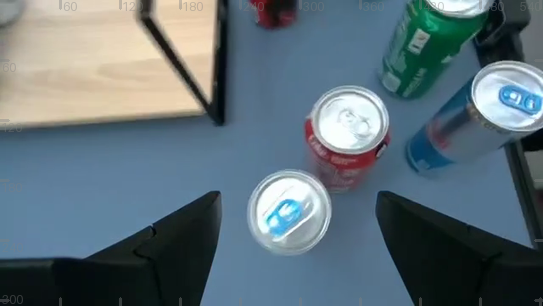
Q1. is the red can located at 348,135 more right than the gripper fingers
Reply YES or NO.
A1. YES.

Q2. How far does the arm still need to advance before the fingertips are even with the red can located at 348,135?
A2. Looks like 0.093 meters.

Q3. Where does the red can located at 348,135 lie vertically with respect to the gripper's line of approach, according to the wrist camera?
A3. Approximately 0.002 meters up.

